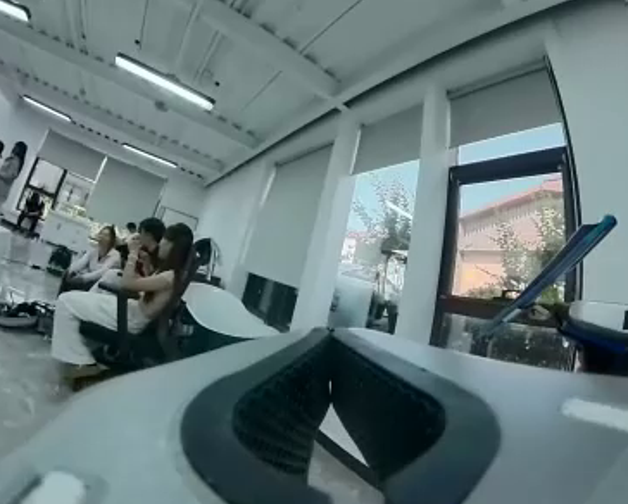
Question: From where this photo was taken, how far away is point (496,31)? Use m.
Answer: 1.089 m.

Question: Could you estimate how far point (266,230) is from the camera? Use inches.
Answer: 132.7 in.

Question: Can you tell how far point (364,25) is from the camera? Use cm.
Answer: 147.4 cm.

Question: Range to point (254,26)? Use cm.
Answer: 164.2 cm.

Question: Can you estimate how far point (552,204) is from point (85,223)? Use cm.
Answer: 529.1 cm.

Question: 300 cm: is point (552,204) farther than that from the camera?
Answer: No.

